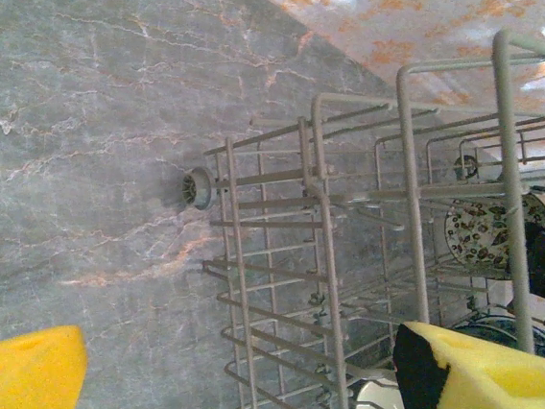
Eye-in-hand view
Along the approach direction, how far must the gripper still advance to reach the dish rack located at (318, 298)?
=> Close to 25.7 cm.
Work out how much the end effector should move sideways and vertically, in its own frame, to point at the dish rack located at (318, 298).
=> Move 8.7 cm to the right and 19.9 cm down.
